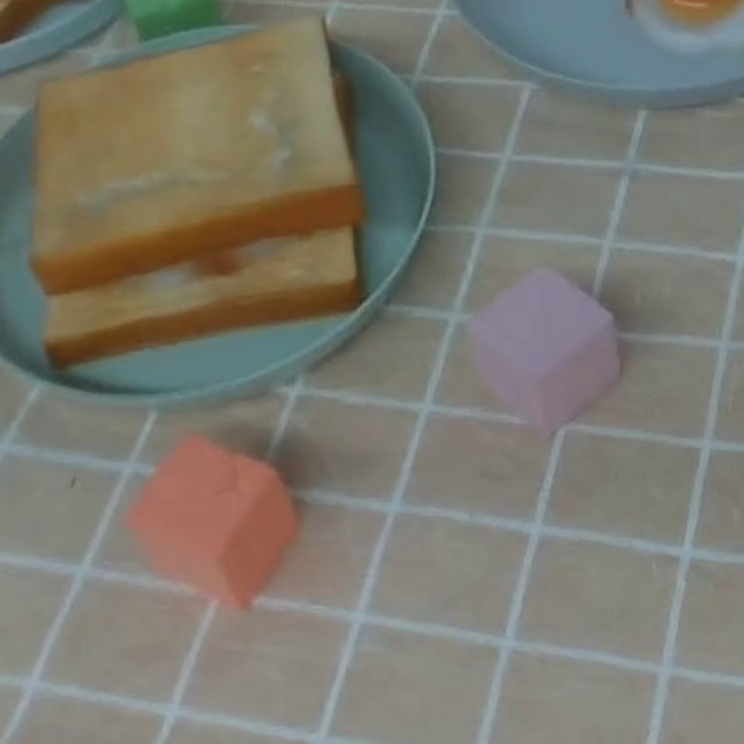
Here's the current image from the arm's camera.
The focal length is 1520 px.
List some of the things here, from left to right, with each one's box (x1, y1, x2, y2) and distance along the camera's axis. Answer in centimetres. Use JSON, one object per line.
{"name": "toast sandwich", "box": [30, 18, 364, 295], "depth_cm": 55.1}
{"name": "orange cube", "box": [126, 436, 298, 610], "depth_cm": 46.7}
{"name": "purple cube", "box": [468, 268, 620, 434], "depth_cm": 48.7}

